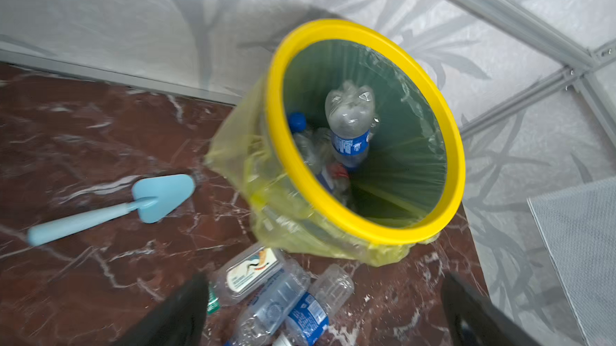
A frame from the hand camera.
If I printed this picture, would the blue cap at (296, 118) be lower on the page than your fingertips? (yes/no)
no
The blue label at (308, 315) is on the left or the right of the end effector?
left
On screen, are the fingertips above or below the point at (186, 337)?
above
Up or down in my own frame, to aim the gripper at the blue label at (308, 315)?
down
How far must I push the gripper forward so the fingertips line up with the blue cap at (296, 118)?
34.1 centimeters
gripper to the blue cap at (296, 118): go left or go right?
left
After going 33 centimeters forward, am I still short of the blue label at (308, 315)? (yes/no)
no
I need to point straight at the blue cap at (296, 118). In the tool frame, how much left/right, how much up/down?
4.5 centimeters left and 4.9 centimeters down
